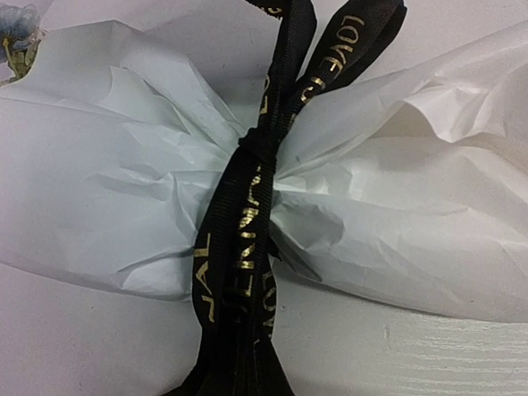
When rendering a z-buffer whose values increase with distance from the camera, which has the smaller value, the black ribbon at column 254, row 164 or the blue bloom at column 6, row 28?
the black ribbon

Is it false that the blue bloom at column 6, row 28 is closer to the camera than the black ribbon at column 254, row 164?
yes

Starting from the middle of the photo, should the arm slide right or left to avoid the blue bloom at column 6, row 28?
right

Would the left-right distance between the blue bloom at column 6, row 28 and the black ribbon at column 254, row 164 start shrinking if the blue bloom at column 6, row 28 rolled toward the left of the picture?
no

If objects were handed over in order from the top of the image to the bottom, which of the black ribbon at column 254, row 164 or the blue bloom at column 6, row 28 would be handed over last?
the black ribbon

